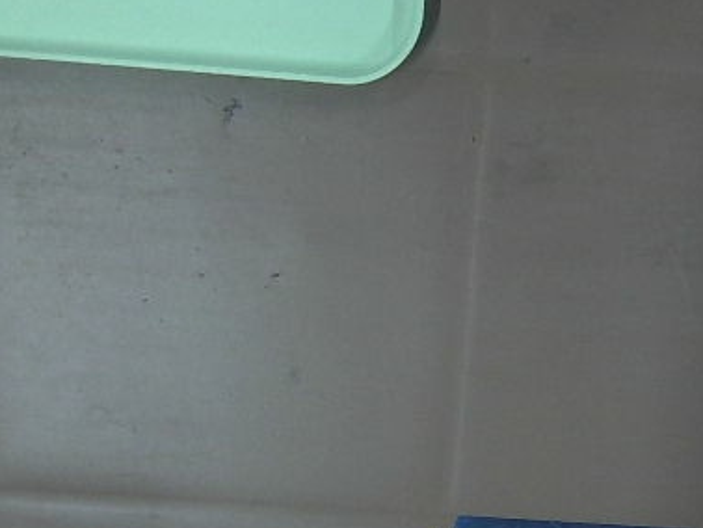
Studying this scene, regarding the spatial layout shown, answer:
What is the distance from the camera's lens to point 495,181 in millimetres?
416

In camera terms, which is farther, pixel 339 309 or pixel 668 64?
pixel 339 309

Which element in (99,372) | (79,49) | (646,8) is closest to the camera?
(646,8)

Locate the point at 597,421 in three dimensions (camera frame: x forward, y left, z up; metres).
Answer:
(0.436, -0.128, -0.082)

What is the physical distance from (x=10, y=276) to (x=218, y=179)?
0.382 feet

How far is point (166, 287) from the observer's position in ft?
1.46

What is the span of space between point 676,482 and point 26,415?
341 mm

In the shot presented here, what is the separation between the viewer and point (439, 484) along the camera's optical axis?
1.479 ft

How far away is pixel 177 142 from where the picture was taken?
428 millimetres

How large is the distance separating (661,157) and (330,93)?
0.535 feet

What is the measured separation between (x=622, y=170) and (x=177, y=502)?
0.29 metres

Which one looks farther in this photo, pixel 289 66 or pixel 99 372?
pixel 99 372

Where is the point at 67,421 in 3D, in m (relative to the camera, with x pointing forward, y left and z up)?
(0.464, 0.146, -0.082)

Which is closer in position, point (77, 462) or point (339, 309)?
point (339, 309)

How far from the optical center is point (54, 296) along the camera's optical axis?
1.477ft

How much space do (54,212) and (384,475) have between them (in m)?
0.21

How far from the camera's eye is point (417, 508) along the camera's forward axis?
455 mm

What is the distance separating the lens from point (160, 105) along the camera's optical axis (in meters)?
0.42

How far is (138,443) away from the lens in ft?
1.52

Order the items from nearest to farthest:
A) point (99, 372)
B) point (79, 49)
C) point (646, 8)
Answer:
point (646, 8) < point (79, 49) < point (99, 372)

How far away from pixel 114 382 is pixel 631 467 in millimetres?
273

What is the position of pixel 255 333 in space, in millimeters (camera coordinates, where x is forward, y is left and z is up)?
(444, 48, -35)

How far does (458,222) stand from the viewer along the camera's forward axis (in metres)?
0.42
